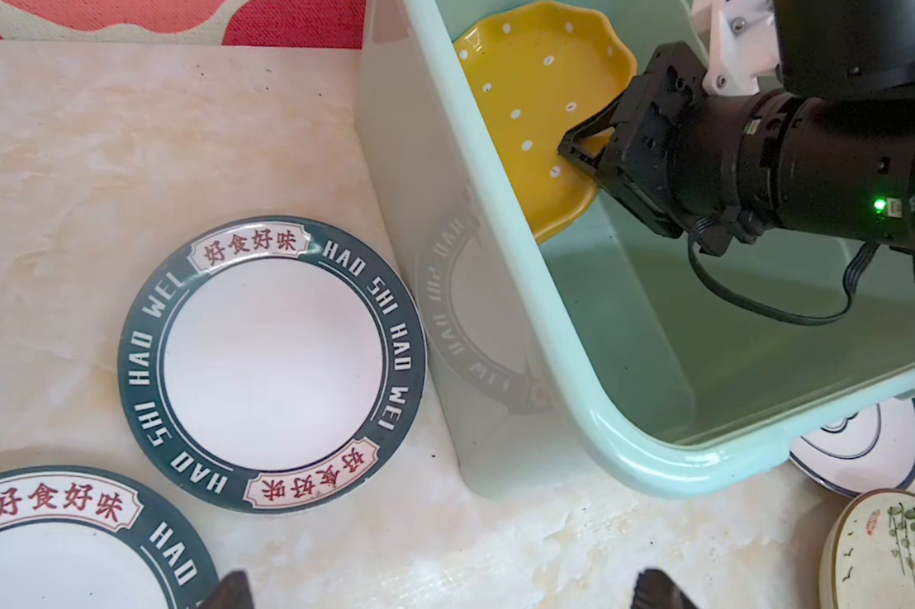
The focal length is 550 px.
(1) Name the horizontal side of the gripper, as seen in the picture, where the lettered plate at (273,339) is.
A. right
B. left
Solution: B.
(2) Pretend the robot grabs the yellow plate at (549,64) and brings it to the lettered-rim plate at (301,239). Does the gripper carry it left or right in the frame?
A. left
B. right
Solution: A.
(3) In the camera image, is the lettered plate at (273,339) up or down from the lettered-rim plate at (301,239)?
A. up
B. down
Solution: B.
